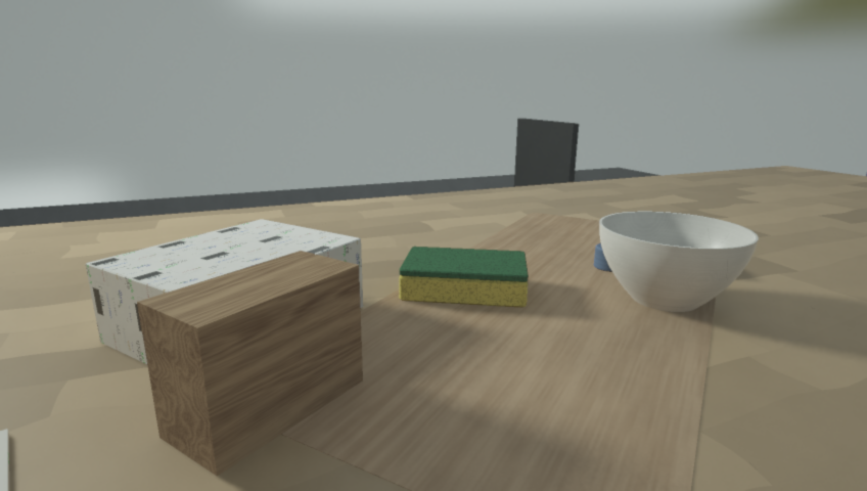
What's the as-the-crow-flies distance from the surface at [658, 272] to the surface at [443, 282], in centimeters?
17
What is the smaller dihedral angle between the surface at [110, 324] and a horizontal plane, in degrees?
90
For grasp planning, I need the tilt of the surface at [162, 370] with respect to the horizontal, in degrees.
90
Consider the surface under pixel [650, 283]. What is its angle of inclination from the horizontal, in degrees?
60
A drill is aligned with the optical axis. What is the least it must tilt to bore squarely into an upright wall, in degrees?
17
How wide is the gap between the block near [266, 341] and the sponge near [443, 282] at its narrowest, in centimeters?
12
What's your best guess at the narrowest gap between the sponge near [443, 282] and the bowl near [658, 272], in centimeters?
7
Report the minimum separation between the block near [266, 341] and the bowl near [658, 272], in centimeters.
22
